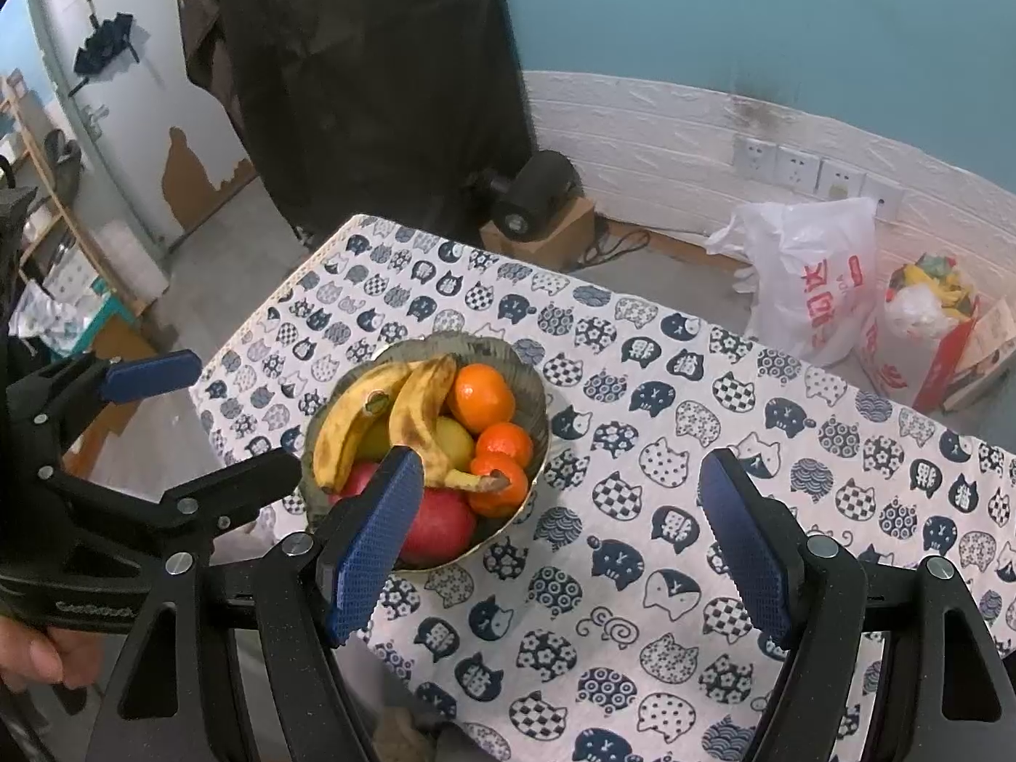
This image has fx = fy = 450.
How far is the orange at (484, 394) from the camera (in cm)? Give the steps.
Physical span ≈ 5.2 cm
Edge pixels: (453, 414), (504, 382)
Span in the image = sqrt((504 - 453)^2 + (414 - 382)^2) = 60 px
Distance from the camera = focal length * physical span / span in the image = 450 * 5.2 / 60 = 39.0 cm
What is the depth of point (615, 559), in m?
0.305
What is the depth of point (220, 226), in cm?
177.9
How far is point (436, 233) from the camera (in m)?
0.928
